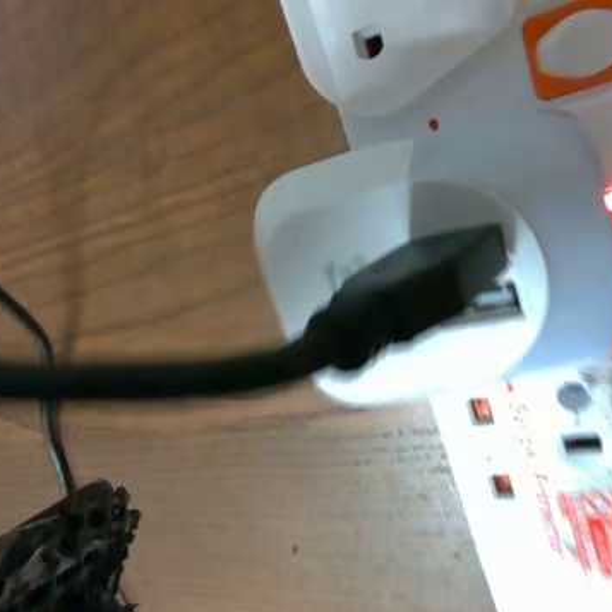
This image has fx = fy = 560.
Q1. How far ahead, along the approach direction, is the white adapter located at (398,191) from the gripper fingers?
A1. 1.7 centimetres

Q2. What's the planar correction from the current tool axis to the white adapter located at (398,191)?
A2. right 0.3 centimetres / up 5.1 centimetres

